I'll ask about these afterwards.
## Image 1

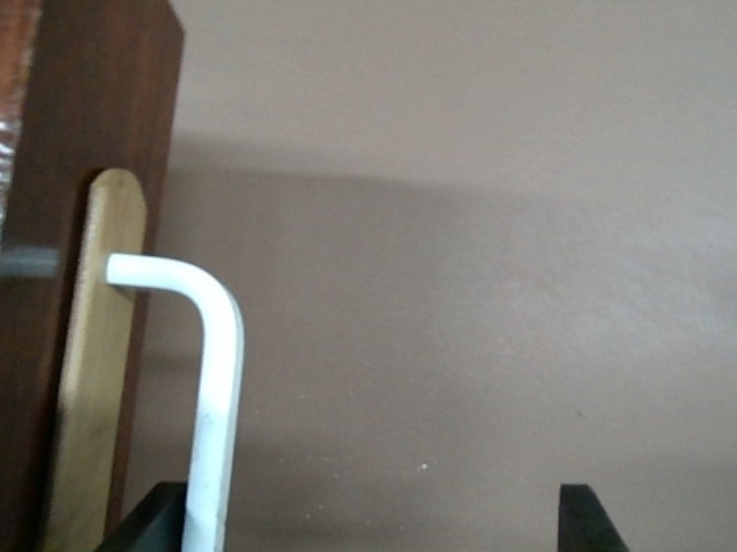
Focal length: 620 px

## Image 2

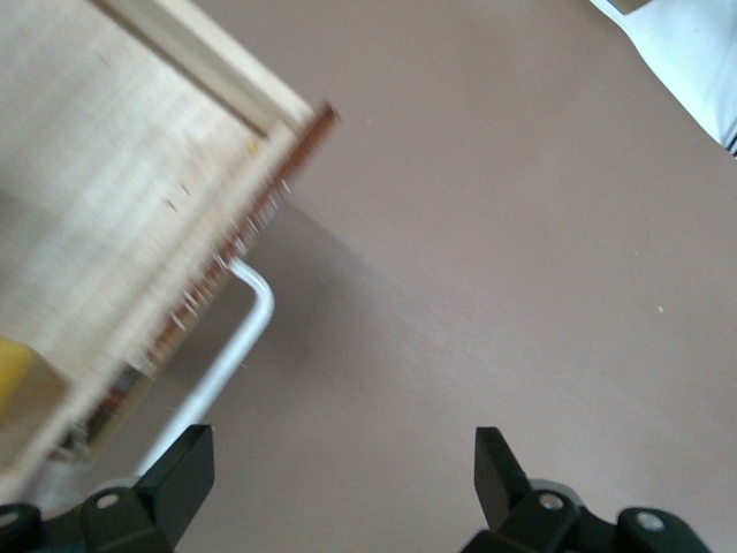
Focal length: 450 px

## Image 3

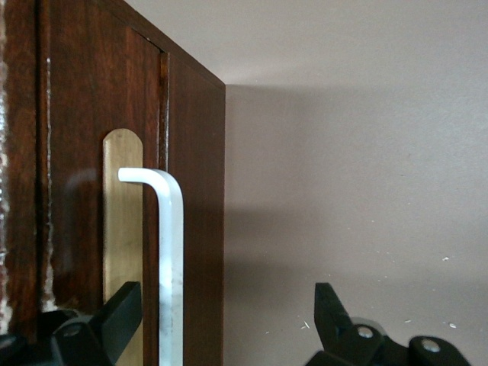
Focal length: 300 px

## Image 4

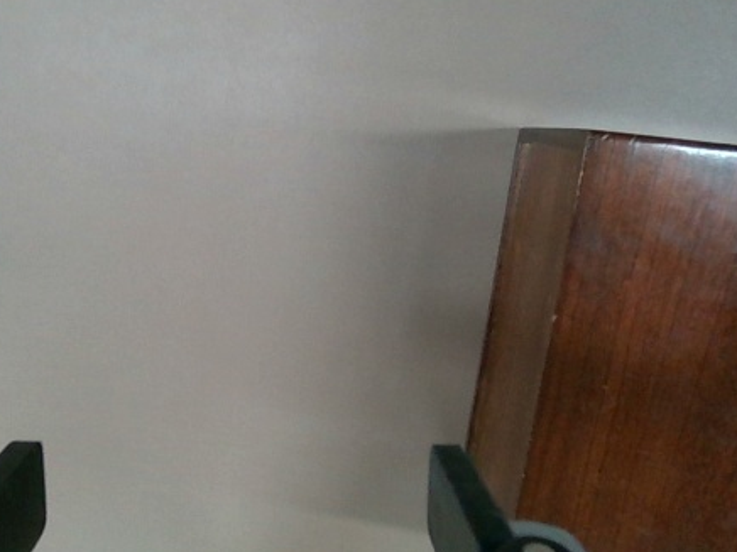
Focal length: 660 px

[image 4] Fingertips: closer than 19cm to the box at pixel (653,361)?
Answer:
Nope.
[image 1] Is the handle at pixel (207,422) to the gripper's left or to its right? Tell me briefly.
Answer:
Left, that's it.
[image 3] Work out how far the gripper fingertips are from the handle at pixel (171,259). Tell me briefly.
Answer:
I'd put it at 4.1cm.
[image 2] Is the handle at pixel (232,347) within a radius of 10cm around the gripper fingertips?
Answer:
Nope.
